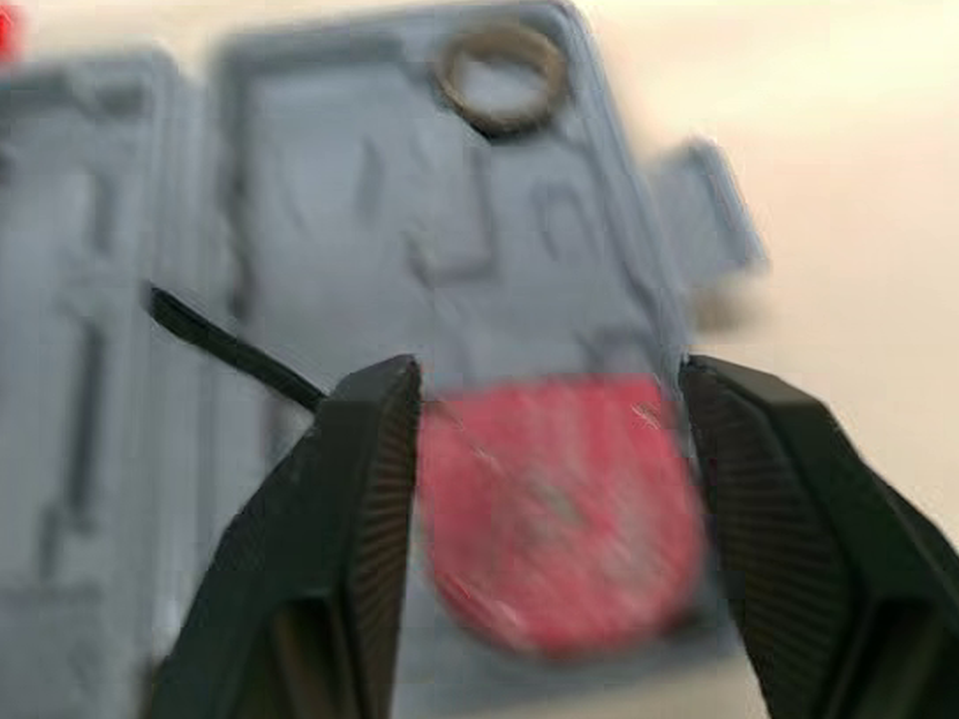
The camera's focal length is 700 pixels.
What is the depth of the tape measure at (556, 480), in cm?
14.7
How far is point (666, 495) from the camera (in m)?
0.15
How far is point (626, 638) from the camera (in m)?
0.14
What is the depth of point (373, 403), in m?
0.08
